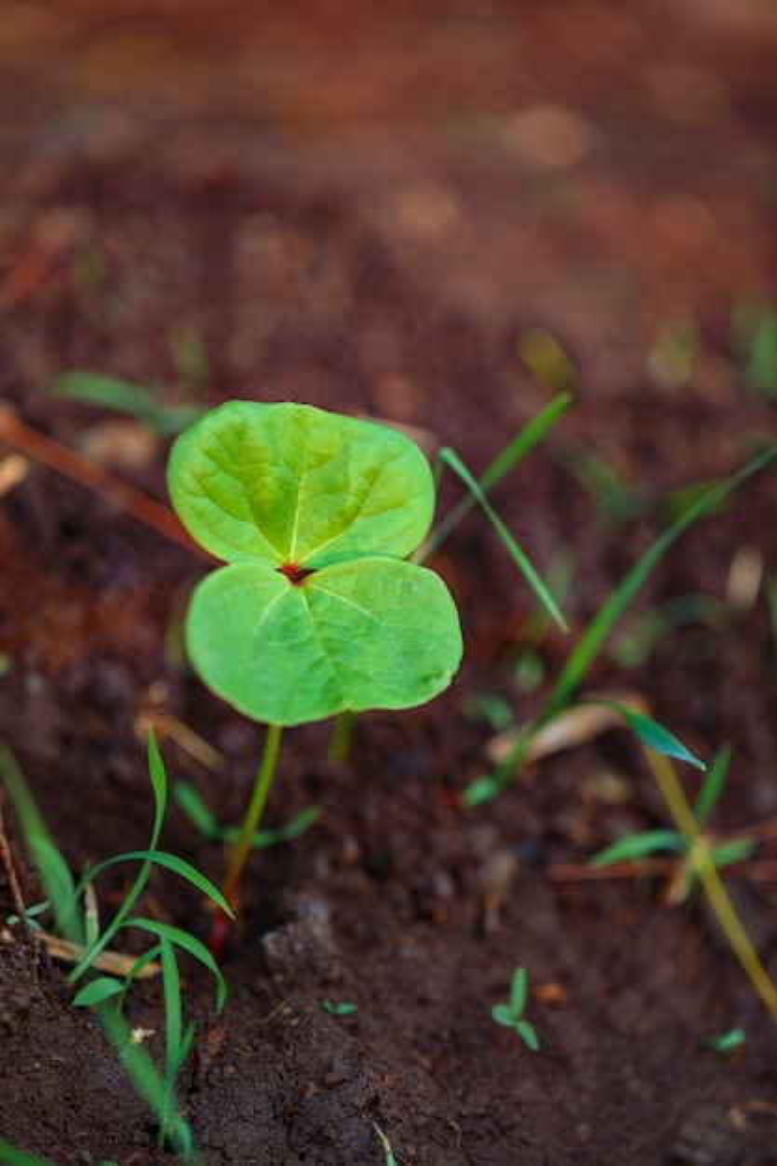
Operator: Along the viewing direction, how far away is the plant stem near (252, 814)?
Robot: The plant stem near (252, 814) sits about 27.8 centimetres away.
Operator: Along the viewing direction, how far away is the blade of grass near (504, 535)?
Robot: The blade of grass near (504, 535) sits about 28.5 centimetres away.
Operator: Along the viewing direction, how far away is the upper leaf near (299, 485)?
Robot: The upper leaf near (299, 485) sits about 26.6 centimetres away.
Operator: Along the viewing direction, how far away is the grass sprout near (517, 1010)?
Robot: The grass sprout near (517, 1010) sits about 29.5 centimetres away.
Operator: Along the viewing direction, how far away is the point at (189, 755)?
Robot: The point at (189, 755) sits about 32.6 centimetres away.
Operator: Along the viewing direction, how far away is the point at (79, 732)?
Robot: The point at (79, 732) sits about 32.0 centimetres away.
